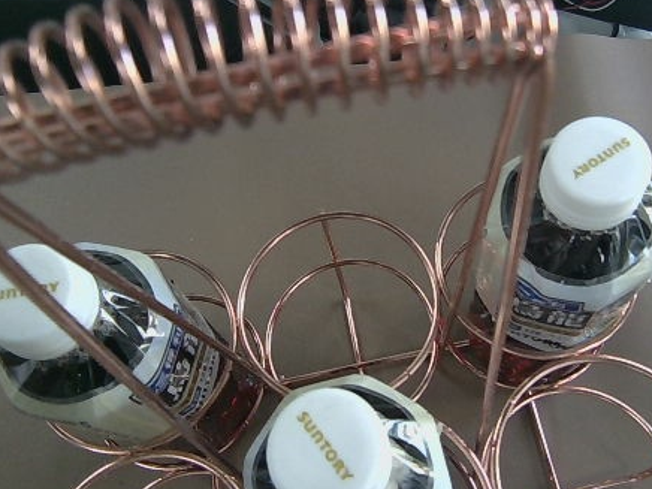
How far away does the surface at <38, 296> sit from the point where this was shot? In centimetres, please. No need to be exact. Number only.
13
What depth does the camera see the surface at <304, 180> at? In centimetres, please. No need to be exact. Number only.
46
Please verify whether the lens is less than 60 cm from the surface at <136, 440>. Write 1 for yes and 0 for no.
1
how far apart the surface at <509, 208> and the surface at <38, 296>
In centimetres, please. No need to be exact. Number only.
16
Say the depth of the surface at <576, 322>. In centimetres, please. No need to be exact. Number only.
25
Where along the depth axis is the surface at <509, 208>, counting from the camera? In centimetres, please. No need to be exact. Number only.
23
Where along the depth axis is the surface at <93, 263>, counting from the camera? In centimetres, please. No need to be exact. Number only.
16
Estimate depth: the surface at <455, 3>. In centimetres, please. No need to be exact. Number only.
9
